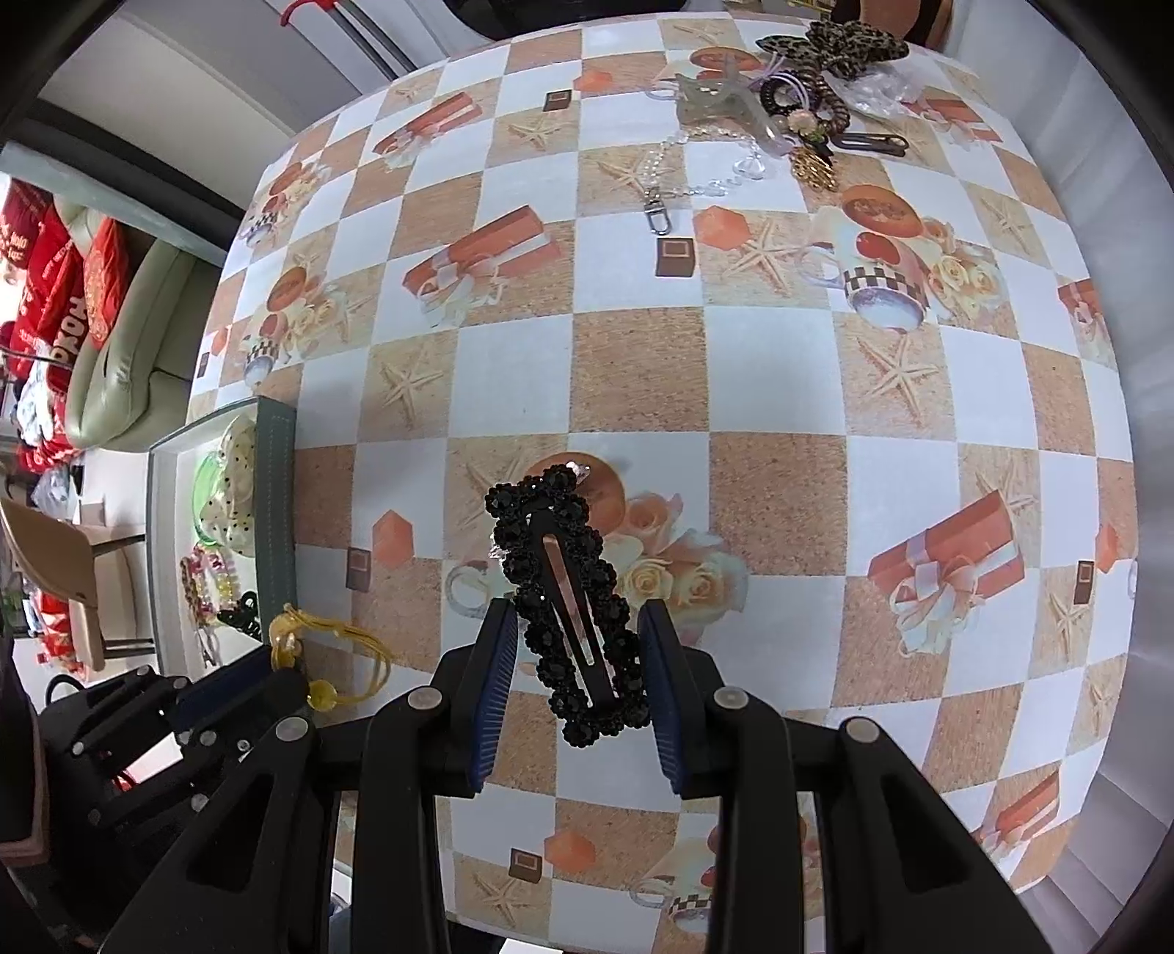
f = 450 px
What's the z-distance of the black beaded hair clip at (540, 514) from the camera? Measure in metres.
0.127 m
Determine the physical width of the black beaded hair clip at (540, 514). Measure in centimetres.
2.5 cm
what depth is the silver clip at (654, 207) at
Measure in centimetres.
21.0 cm
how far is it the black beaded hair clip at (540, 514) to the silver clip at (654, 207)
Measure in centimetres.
19.4 cm
